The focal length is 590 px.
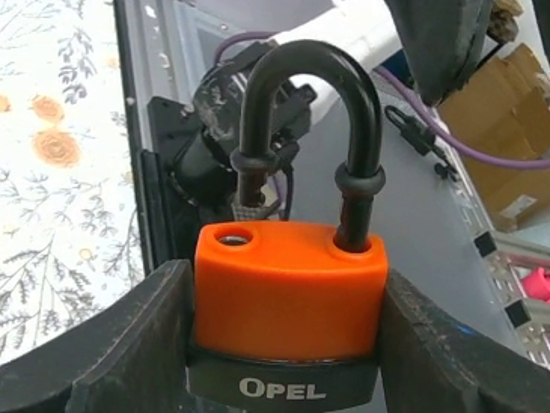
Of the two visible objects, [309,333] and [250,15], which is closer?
[309,333]

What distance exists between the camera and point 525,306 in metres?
0.760

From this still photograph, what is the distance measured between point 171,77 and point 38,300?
11.87 inches

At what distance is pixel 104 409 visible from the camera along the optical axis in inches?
2.96

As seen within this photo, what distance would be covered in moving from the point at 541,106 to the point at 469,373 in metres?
2.239

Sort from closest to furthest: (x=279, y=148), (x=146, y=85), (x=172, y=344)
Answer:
(x=172, y=344)
(x=279, y=148)
(x=146, y=85)

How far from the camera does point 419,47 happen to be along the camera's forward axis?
113mm

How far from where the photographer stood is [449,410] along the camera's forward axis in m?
0.077

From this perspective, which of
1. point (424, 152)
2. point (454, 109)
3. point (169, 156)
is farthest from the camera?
point (454, 109)

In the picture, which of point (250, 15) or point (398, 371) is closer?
point (398, 371)

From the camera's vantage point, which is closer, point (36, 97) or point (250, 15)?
point (36, 97)

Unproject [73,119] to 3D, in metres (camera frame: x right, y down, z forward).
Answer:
(-0.170, -0.073, 0.500)

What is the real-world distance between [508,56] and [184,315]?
2.478 m

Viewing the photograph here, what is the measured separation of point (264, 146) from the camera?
0.123 meters

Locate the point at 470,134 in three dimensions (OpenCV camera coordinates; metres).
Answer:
(0.763, -0.279, 2.283)

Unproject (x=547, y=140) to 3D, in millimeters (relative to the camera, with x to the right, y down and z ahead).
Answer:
(949, -228, 2026)

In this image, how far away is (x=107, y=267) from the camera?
43.6 cm

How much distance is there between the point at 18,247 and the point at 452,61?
0.367 m

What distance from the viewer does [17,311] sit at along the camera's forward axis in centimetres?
37.7

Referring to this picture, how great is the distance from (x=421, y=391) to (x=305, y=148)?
60.8 centimetres

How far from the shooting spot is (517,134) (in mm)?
2127

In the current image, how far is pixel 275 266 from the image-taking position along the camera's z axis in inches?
4.81

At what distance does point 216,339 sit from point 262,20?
2.282 feet
